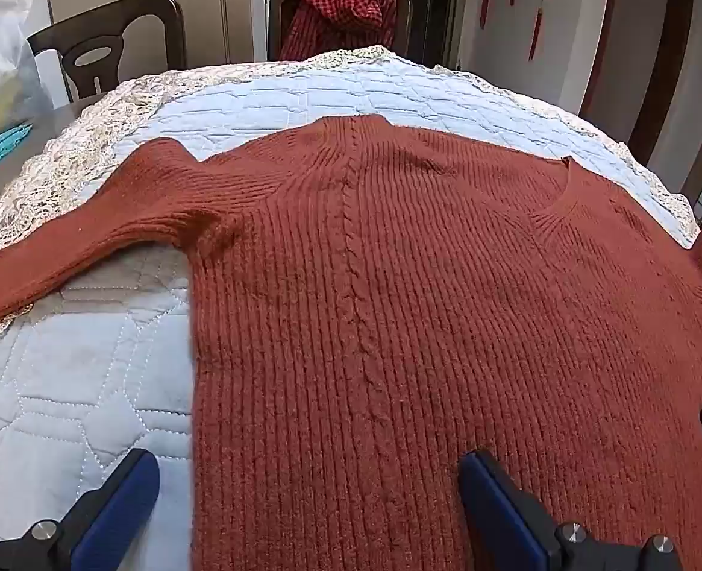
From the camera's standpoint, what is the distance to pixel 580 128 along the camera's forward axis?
0.449 m

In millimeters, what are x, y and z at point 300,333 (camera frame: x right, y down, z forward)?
(-18, 17, 134)

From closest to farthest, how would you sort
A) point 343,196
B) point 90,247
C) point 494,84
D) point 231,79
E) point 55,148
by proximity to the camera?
point 90,247 < point 343,196 < point 55,148 < point 231,79 < point 494,84

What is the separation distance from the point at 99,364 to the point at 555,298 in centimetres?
20.8

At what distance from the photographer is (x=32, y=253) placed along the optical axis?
15.6cm

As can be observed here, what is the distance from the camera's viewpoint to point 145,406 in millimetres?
113

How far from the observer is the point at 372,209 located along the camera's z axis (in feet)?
0.626

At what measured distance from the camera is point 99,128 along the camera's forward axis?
313 mm

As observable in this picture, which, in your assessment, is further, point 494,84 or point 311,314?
point 494,84

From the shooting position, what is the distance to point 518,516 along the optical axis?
71 millimetres

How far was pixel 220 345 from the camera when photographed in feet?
0.417

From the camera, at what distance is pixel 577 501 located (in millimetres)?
95

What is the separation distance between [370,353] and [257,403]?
0.142 ft

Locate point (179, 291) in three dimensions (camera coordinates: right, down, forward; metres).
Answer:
(-0.076, 0.001, 0.154)

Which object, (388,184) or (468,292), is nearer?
(468,292)

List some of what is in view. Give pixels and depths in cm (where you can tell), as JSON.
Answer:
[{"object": "rust-red ribbed knit sweater", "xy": [403, 316], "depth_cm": 14.5}, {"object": "red checked cloth", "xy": [343, 9]}, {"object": "quilted pale-blue table cover", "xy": [72, 365], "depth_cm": 11.9}]

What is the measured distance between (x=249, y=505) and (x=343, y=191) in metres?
0.160

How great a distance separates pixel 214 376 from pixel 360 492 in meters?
0.062
